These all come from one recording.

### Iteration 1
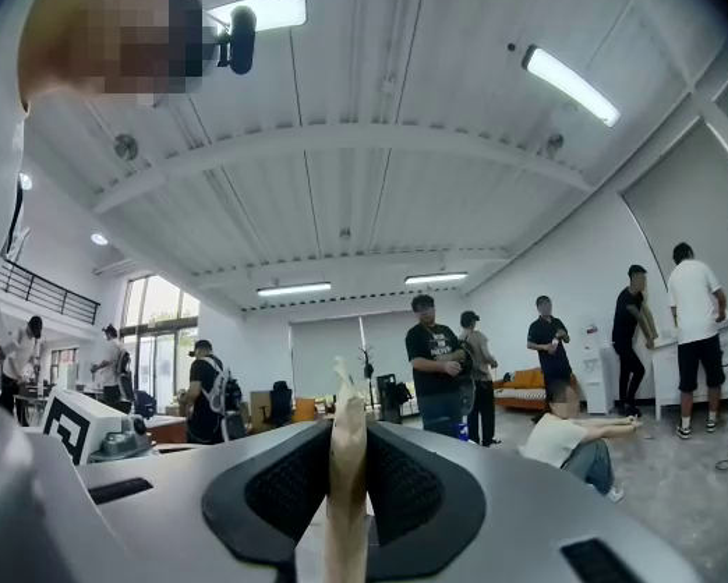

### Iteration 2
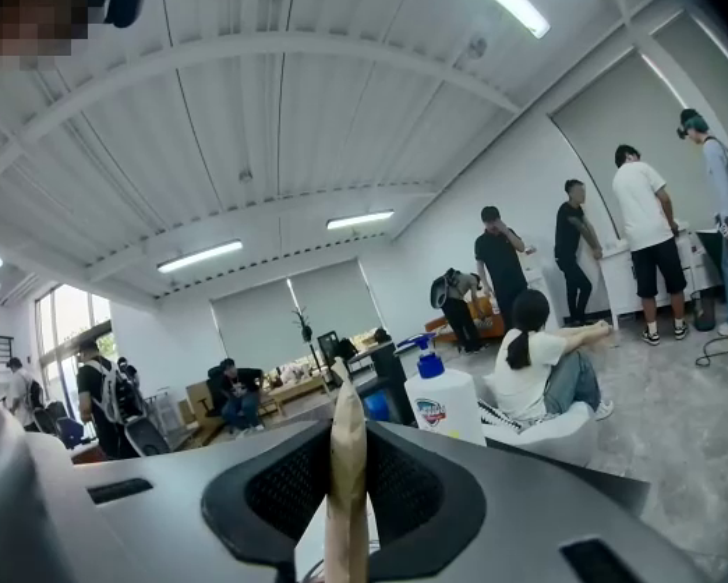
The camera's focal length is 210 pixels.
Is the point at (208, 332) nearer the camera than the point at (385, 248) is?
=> Yes.
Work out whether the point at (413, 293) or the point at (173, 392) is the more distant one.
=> point at (413, 293)
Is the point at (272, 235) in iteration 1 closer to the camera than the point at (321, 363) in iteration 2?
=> Yes.
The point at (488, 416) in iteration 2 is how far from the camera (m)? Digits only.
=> 0.8
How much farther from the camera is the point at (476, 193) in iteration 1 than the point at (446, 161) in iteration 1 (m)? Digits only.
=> 0.4
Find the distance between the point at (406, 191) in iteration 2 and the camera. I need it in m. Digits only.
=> 3.4
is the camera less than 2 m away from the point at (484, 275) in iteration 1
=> No.
